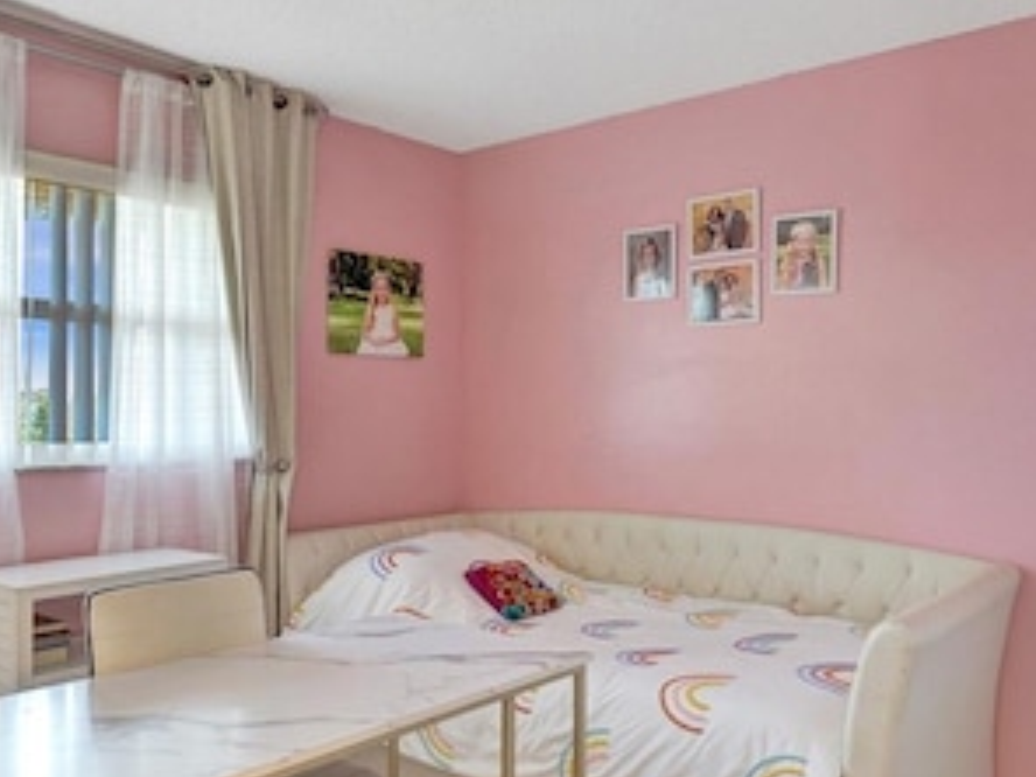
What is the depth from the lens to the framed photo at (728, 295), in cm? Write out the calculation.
Opposite edges: (687, 291), (759, 291)
Physical size parallel to the image plane ≈ 27.8 cm
Apparent size = 759 − 687 = 72 px
Focal length ≈ 930 px
Distance from the camera = focal length × physical size / apparent size = 930 × 27.8 / 72 = 359.1 cm
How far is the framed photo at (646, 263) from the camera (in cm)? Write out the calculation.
Opposite edges: (649, 227), (649, 301)
Physical size parallel to the image plane ≈ 30.2 cm
Apparent size = 301 − 227 = 74 px
Distance from the camera = focal length × physical size / apparent size = 930 × 30.2 / 74 = 379.5 cm
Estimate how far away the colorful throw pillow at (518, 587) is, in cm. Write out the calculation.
Opposite edges: (481, 560), (540, 616)
Physical size parallel to the image plane ≈ 29.1 cm
Apparent size = √((540 − 481)² + (616 − 560)²) = 81 px
Distance from the camera = focal length × physical size / apparent size = 930 × 29.1 / 81 = 334.1 cm
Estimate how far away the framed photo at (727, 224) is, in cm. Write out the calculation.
Opposite edges: (685, 224), (760, 224)
Physical size parallel to the image plane ≈ 29.0 cm
Apparent size = 760 − 685 = 75 px
Distance from the camera = focal length × physical size / apparent size = 930 × 29.0 / 75 = 359.6 cm
